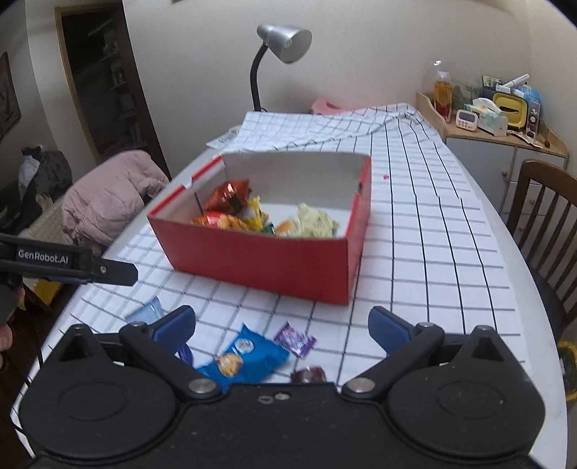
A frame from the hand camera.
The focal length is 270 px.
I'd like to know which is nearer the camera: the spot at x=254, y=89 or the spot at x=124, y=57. the spot at x=254, y=89
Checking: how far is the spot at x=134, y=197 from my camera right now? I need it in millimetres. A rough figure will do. 963 mm
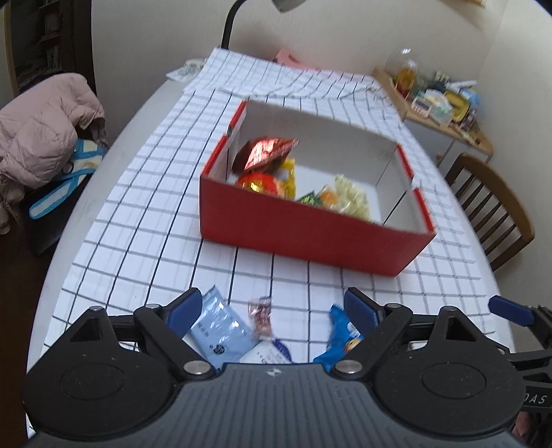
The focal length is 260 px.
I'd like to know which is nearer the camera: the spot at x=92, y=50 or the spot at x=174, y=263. the spot at x=174, y=263
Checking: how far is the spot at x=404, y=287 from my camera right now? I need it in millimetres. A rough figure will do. 340 mm
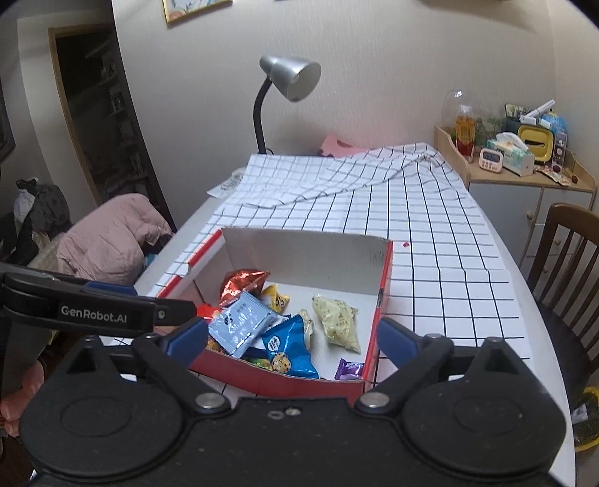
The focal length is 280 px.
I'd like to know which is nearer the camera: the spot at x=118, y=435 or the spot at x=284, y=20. the spot at x=118, y=435
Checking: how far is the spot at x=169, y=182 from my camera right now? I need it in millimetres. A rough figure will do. 1234 mm
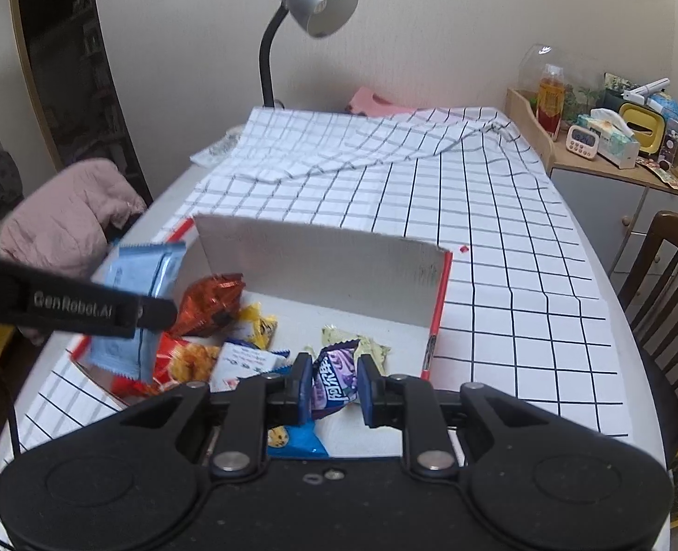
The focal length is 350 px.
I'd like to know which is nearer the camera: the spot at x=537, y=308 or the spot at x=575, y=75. the spot at x=537, y=308
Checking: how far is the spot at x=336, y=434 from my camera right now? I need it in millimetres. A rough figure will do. 280 mm
